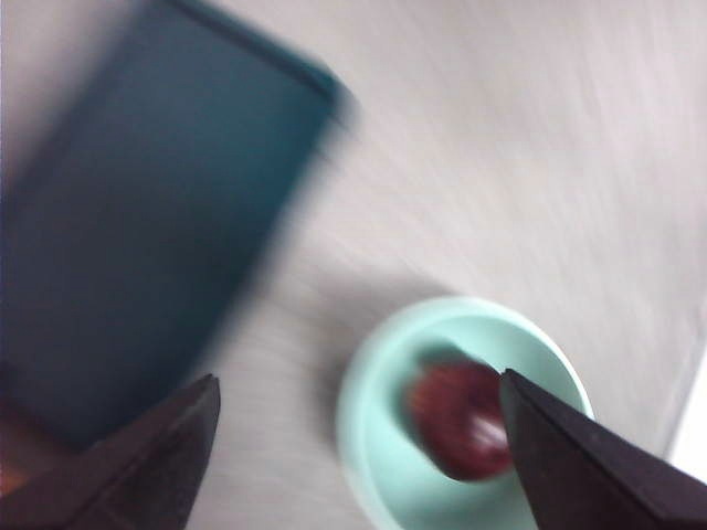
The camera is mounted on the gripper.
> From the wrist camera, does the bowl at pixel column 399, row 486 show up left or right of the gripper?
right
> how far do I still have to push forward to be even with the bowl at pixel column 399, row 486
11.9 centimetres
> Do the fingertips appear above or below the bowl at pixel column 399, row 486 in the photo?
above
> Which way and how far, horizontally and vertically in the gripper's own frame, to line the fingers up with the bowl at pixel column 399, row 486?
2.0 centimetres to the right, then 14.7 centimetres down
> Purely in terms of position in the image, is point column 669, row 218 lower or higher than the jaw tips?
higher
